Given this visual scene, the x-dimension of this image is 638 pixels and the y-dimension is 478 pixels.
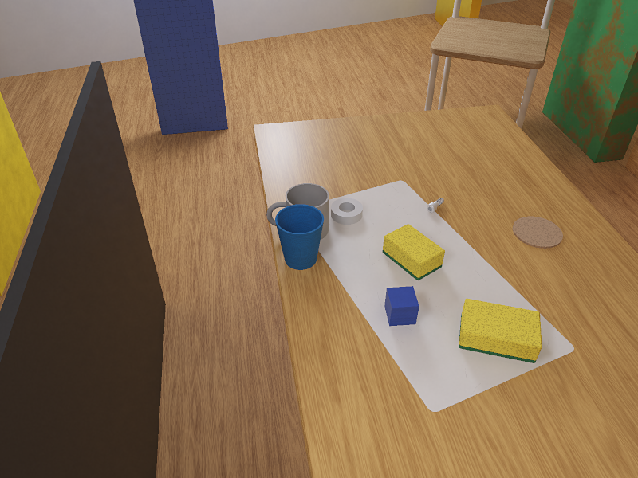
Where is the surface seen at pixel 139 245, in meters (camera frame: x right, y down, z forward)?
(-0.467, 0.018, 1.409)

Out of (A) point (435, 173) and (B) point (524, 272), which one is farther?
(A) point (435, 173)

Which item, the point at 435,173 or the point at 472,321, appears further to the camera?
the point at 435,173

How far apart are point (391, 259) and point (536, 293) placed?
0.250m

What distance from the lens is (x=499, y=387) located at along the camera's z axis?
30.31 inches

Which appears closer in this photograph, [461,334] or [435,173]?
[461,334]

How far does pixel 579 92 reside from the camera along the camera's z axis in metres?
2.396

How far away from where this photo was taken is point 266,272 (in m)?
1.828

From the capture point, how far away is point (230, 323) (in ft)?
5.426

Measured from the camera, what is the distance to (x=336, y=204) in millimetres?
1069

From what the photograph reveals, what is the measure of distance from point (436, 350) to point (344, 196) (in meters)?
0.417

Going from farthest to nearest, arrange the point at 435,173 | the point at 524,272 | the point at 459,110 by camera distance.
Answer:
the point at 459,110 → the point at 435,173 → the point at 524,272

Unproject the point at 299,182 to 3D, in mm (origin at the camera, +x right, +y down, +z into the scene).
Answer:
(-42, -121, 1160)

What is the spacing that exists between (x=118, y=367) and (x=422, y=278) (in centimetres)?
61.4

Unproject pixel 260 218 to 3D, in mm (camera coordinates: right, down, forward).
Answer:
(-222, -77, 2050)

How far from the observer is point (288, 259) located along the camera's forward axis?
0.944 metres

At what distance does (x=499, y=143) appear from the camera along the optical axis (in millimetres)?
1286

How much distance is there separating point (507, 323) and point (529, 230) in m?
0.290

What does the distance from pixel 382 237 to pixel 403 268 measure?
0.095m

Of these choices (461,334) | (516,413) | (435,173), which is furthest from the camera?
(435,173)

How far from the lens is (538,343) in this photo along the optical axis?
0.781 metres

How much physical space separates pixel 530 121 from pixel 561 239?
1817mm

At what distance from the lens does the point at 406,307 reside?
830 millimetres
